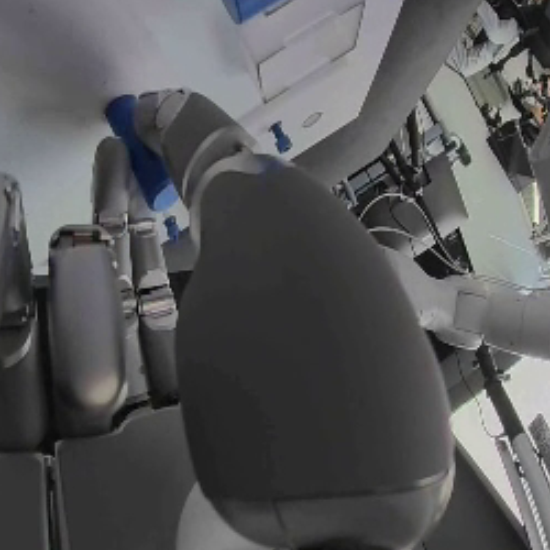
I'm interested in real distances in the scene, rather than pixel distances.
**What's the straight distance from pixel 441,102 over to pixel 291,64?**
Around 325.1 cm

**whats closer to the camera pixel 357,51 or pixel 291,64**
Pixel 291,64

**Give the depth of pixel 157,73 relative to the camera.**
Around 11.6 cm

